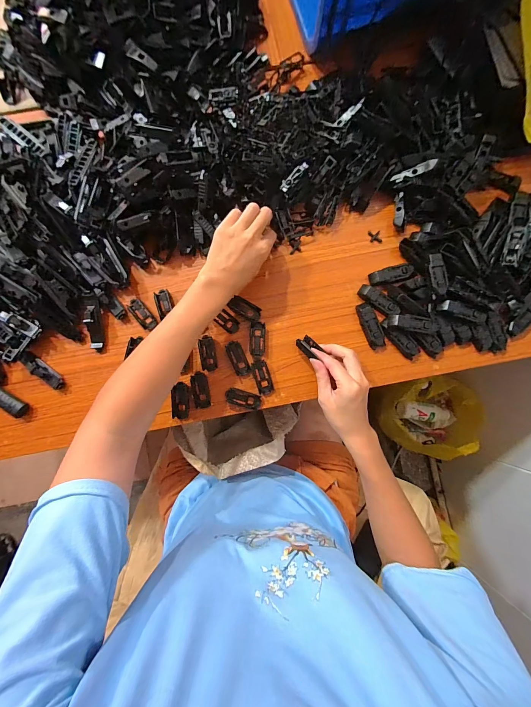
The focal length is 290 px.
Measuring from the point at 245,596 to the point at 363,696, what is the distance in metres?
0.10

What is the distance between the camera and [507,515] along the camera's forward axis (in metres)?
0.74

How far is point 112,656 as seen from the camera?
19.3 centimetres

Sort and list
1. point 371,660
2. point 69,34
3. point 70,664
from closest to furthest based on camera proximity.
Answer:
point 70,664
point 371,660
point 69,34

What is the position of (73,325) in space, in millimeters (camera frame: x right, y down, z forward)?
(-266, -39, 405)

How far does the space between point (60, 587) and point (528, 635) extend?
1.06m

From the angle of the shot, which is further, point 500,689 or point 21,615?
point 500,689

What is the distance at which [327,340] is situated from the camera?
1.363ft

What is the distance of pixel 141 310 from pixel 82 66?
335 millimetres

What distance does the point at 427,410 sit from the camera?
31.53 inches

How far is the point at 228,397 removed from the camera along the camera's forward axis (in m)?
0.41

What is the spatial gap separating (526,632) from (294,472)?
761mm

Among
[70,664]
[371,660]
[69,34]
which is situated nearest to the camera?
[70,664]

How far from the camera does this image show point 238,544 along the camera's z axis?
0.31 meters

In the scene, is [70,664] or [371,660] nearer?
[70,664]

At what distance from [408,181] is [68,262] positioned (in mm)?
474

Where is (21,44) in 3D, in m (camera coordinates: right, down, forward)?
(-0.342, -0.433, 0.408)

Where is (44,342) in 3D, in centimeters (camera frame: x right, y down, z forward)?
(-31.5, -1.5, 41.6)

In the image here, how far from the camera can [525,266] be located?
1.290 feet

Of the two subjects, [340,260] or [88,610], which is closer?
[88,610]

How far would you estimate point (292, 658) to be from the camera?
0.21 meters

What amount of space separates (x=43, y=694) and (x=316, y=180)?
1.763 feet

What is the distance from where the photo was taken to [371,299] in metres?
0.41
